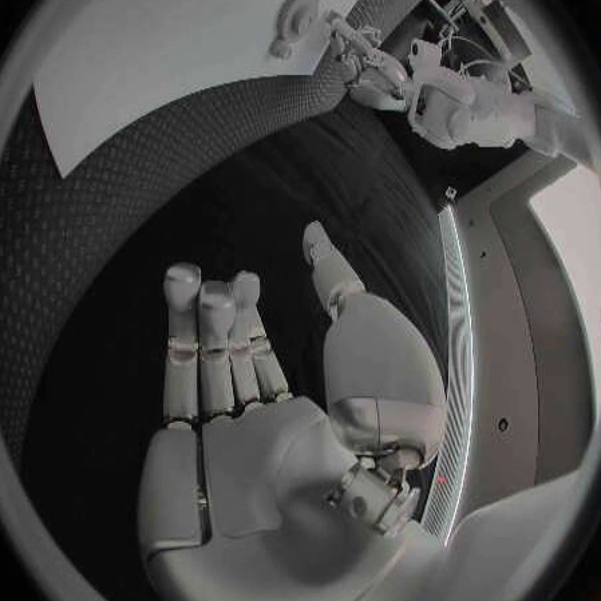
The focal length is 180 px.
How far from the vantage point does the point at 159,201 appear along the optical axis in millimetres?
176

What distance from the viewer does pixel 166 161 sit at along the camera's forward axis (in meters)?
0.14

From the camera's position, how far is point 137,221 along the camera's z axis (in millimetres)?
155

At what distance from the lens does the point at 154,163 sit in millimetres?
130

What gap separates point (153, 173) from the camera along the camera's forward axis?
0.14 meters

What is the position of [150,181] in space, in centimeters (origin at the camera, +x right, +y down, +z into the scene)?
(-16.6, -10.5, 14.0)

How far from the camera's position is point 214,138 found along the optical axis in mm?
195

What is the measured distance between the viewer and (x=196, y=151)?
18.0 centimetres

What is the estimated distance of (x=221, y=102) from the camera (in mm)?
153

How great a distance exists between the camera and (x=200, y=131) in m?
0.16
